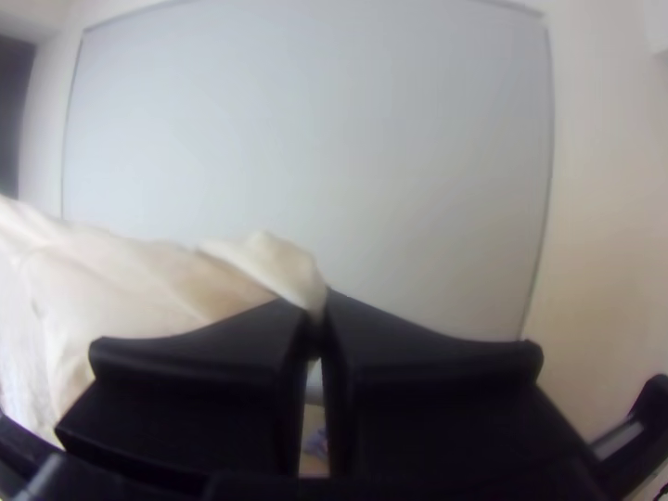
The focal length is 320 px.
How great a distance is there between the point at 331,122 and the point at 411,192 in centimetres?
29.2

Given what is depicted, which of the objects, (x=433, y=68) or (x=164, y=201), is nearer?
(x=433, y=68)

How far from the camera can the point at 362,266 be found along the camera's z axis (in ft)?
2.963

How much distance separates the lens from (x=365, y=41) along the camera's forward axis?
756 millimetres

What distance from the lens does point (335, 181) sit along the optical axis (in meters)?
0.858

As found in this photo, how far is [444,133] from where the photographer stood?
791mm

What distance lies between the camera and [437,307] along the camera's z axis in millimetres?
907

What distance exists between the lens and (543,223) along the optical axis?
81.2 cm

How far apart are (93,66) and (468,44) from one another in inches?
55.79

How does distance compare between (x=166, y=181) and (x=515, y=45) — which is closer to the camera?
(x=515, y=45)

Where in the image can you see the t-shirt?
[122, 289]

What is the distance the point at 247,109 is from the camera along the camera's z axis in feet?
2.760

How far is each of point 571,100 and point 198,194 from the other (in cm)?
118.5

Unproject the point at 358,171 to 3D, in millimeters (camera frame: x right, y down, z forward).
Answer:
(68, -214, 845)

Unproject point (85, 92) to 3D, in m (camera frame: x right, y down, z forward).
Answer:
(-1.033, -0.624, 0.899)

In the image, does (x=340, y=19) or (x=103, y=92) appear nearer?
(x=340, y=19)

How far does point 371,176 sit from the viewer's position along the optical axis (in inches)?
33.23

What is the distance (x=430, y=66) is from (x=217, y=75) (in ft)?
2.105
